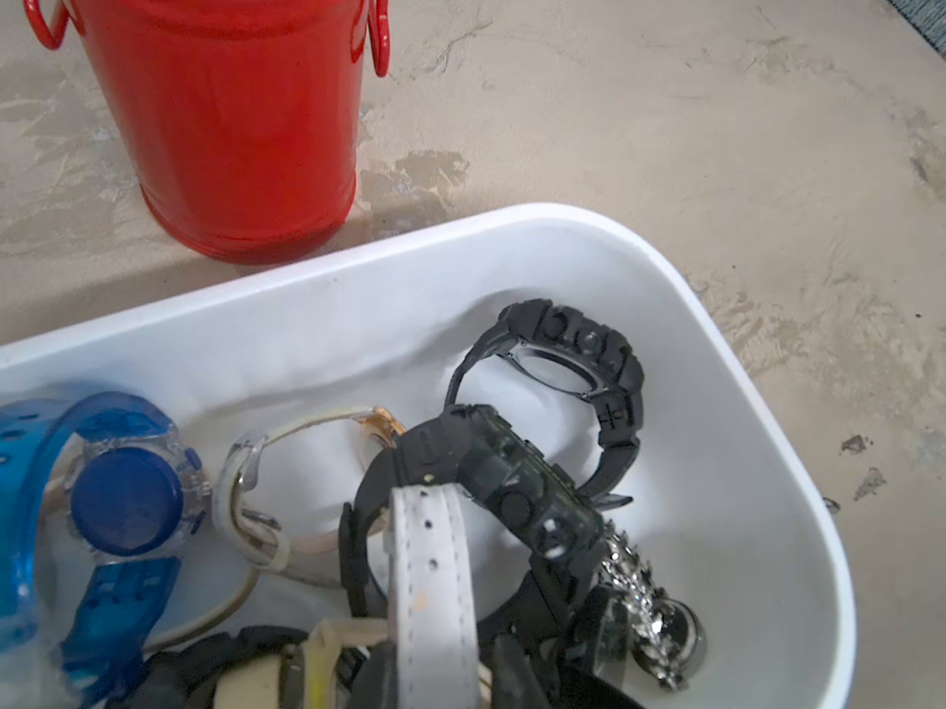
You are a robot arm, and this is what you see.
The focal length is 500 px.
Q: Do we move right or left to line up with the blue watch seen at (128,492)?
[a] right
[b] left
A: b
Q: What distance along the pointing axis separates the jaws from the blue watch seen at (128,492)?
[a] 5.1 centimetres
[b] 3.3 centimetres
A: a
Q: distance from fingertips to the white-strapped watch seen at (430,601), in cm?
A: 1.7 centimetres.
